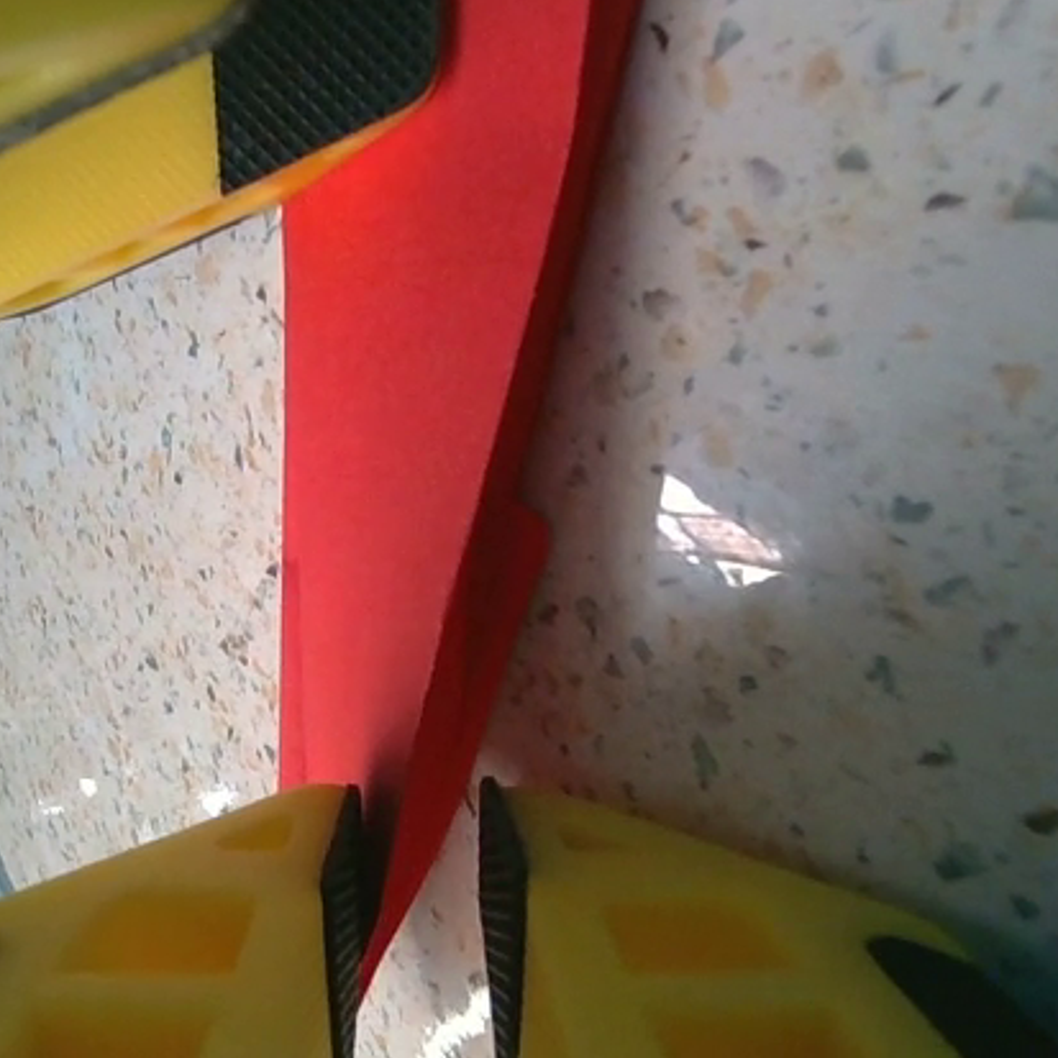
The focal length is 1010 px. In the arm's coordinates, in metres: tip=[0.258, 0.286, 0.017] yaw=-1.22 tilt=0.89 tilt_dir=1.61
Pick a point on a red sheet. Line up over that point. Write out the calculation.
Red sheet: pixel (431, 257)
Spot straight below the gripper: (441, 824)
Error right in the image ≈ -0.004 m
Error up in the image ≈ 0.051 m
Image right, in the arm's axes = (cos(yaw), sin(yaw)) = (cos(-1.22), sin(-1.22)) = (0.344, -0.939)
Image up, in the arm's axes = (-sin(yaw), cos(yaw)) = (0.939, 0.344)
Move = error right * image right + error up * image up = -0.004 * (0.344, -0.939) + 0.051 * (0.939, 0.344) = (0.047, 0.021) m
Target = tip + move = (0.258, 0.286) + (0.047, 0.021) = (0.305, 0.307) m
Distance to move = sqrt(0.047^2 + 0.021^2) = 0.051 m
Lined up already (within 0.02 m)? 0.051 >= 0.02, so no
